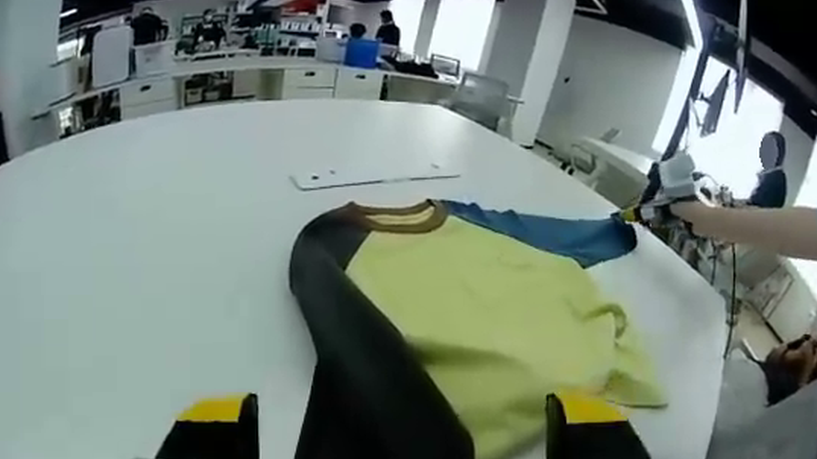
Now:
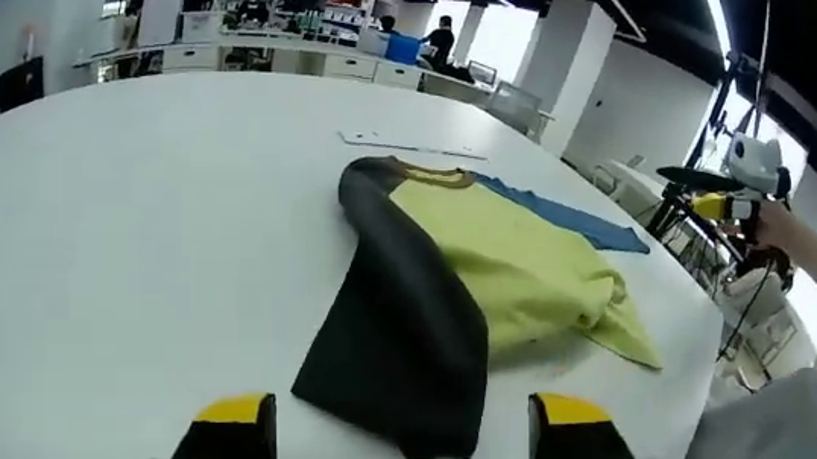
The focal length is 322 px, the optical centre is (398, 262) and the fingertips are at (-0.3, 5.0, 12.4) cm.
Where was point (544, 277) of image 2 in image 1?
[533, 361]
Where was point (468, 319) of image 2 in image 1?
[448, 429]
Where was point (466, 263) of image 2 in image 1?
[442, 358]
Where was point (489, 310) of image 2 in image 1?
[472, 419]
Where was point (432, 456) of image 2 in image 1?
out of view
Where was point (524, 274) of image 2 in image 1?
[511, 363]
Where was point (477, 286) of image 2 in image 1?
[456, 387]
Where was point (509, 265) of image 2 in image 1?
[493, 353]
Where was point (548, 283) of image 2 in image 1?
[539, 370]
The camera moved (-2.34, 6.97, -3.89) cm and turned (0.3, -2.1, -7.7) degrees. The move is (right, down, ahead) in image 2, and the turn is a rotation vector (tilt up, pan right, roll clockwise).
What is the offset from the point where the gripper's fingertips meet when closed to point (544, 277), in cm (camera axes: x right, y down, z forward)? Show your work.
Match in image 1: (533, 361)
Lens distortion: too large to triangulate
Depth by eye ≈ 23.1 cm
Right of the camera ≈ 11.3 cm
Down from the camera ≈ 1.1 cm
From the fingertips = (right, down, depth) - fingertips = (11.3, 1.1, 23.1) - (-0.3, 5.0, 12.4) = (11.6, -3.9, 10.7) cm
Between the fingers? no
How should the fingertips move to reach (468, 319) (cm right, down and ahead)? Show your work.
Match in image 1: (448, 429)
Lens distortion: too large to triangulate
Depth by eye ≈ 20.0 cm
Right of the camera ≈ 4.5 cm
Down from the camera ≈ 3.6 cm
From the fingertips = (right, down, depth) - fingertips = (4.5, 3.6, 20.0) - (-0.3, 5.0, 12.4) = (4.8, -1.4, 7.6) cm
Between the fingers? no
